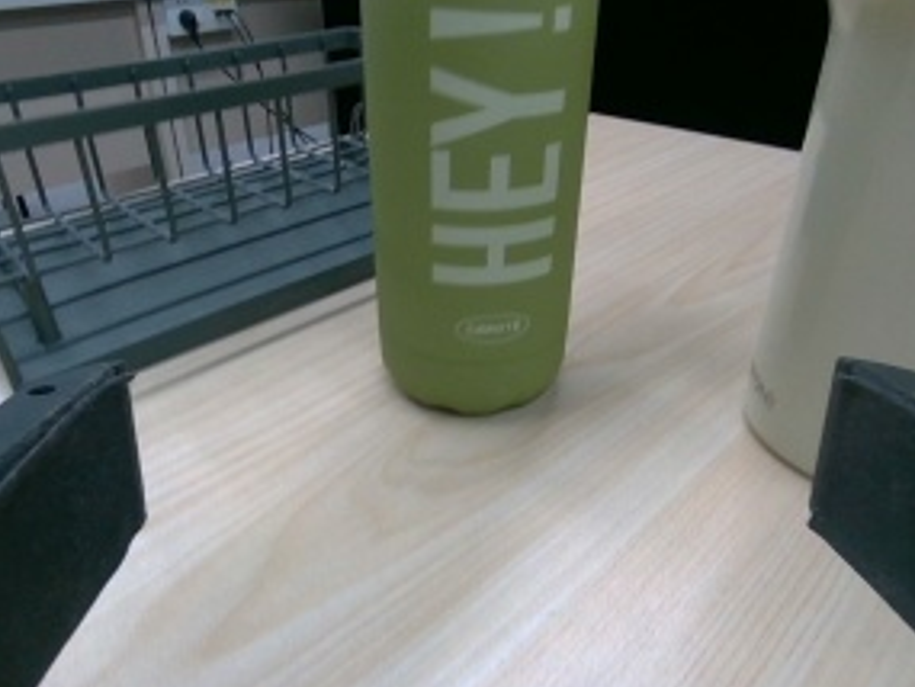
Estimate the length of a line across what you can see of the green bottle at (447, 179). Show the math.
Actual size ≈ 6.3 cm
Edges: (374, 179), (579, 179)
Size in the image = 579 - 374 = 205 px
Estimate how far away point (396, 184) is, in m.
0.213
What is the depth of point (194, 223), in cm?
33.9
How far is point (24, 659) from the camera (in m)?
0.070
